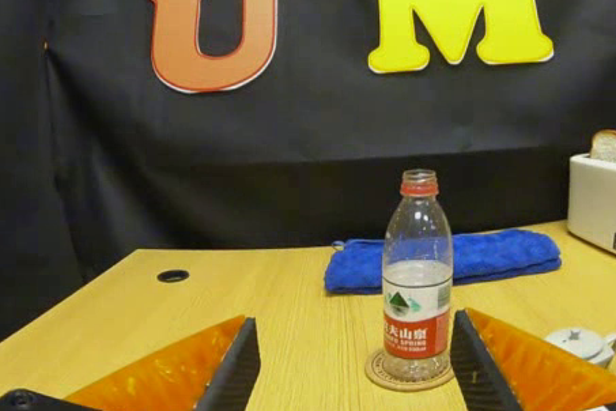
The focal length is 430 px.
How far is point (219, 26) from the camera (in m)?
0.745
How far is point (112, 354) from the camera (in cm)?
35.6
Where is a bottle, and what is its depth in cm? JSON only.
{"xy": [415, 244], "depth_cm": 31.6}
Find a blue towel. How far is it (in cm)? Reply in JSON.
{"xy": [506, 253], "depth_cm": 55.7}
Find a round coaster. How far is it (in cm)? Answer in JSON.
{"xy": [385, 380], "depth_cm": 32.3}
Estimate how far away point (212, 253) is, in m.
0.712
